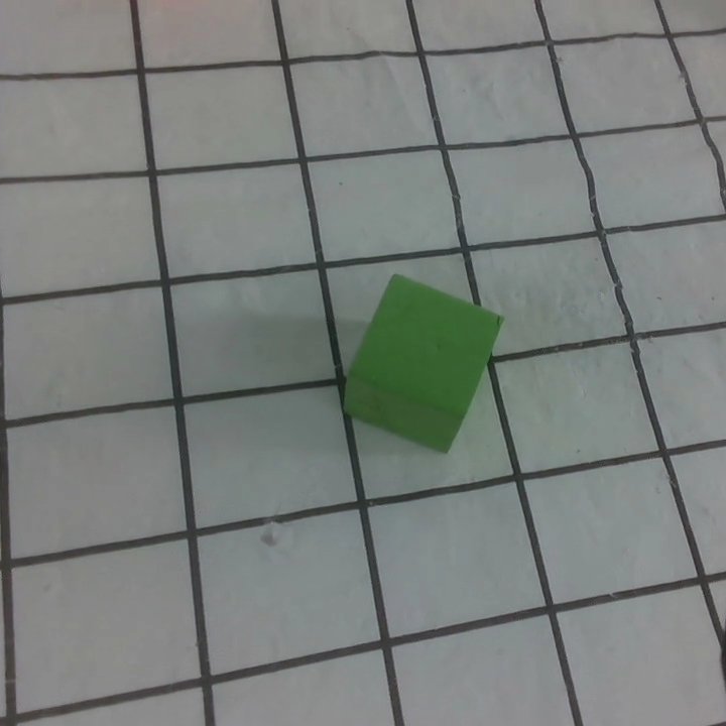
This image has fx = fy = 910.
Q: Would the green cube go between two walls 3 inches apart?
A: Yes
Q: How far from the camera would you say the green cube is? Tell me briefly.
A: Estimated at 9.9 inches.
